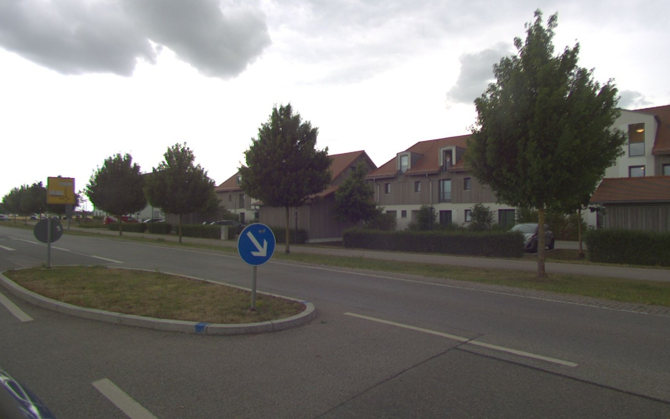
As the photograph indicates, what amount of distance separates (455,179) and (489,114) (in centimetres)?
2767

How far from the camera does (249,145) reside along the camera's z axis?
18.6 metres

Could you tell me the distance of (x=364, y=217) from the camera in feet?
99.2

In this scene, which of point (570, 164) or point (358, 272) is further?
point (358, 272)

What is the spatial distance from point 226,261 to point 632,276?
13087 millimetres

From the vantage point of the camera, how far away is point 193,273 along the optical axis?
1076cm

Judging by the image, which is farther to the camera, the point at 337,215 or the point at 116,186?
the point at 116,186

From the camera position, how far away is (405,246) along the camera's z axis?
21798 millimetres

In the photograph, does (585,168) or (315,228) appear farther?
(315,228)

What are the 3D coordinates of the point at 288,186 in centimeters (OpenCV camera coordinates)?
(-210, -101, 1806)

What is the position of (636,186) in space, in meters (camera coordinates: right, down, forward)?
(13.04, -0.94, 16.90)

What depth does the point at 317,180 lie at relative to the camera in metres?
18.8

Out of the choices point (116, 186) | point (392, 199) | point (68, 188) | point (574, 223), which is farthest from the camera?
point (68, 188)

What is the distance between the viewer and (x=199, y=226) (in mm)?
39008

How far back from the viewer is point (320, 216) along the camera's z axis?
29.4 m

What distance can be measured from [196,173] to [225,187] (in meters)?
40.6

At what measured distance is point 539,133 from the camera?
32.7 feet

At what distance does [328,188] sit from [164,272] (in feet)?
35.2

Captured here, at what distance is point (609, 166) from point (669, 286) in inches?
132

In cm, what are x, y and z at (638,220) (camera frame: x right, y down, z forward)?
(1221, 45, 1573)

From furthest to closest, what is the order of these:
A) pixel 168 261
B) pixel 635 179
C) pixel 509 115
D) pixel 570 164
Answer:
1. pixel 635 179
2. pixel 168 261
3. pixel 509 115
4. pixel 570 164

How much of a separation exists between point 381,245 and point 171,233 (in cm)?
3143

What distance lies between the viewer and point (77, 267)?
38.4ft
